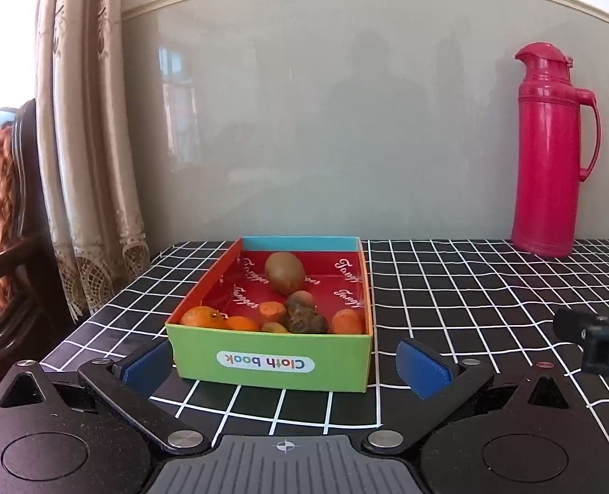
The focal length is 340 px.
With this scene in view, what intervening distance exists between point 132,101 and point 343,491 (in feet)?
2.619

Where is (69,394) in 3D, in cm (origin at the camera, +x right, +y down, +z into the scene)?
(-6.6, 4.1, 7.3)

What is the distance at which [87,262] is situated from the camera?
1.906ft

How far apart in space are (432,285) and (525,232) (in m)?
0.262

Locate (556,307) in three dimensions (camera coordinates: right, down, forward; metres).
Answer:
(0.327, 0.074, 0.348)

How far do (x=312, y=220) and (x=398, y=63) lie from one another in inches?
13.93

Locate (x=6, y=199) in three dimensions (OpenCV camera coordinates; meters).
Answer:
(-0.690, -0.121, 0.563)

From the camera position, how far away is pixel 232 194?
0.679m

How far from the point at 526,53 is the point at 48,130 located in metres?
0.911

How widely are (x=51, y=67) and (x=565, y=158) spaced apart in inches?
38.52

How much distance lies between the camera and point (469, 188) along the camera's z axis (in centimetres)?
60.7

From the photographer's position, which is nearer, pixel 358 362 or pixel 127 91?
pixel 358 362

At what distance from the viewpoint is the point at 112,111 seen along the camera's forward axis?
0.566m

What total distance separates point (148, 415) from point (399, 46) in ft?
2.198

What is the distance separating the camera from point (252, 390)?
26.7 cm

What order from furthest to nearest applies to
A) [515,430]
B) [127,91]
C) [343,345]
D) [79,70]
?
[127,91]
[79,70]
[343,345]
[515,430]

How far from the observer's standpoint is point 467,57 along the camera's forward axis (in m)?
0.528

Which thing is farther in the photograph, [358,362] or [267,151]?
[267,151]

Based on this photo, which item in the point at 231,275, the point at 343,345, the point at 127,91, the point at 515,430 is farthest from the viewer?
the point at 127,91

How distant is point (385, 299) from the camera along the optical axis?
412 millimetres

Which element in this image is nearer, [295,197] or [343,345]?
[343,345]

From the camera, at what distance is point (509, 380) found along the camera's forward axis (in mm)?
80

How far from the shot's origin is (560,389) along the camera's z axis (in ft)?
0.224
